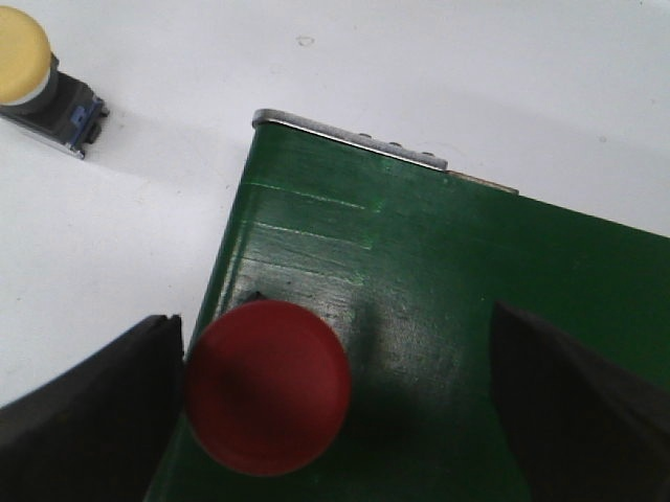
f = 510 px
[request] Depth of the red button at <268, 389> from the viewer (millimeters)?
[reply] Around 118 mm
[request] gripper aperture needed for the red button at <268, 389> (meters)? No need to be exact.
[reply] Around 0.04 m
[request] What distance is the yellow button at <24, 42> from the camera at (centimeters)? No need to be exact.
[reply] Around 20 cm
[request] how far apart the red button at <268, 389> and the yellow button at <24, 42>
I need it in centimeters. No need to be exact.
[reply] Around 17 cm
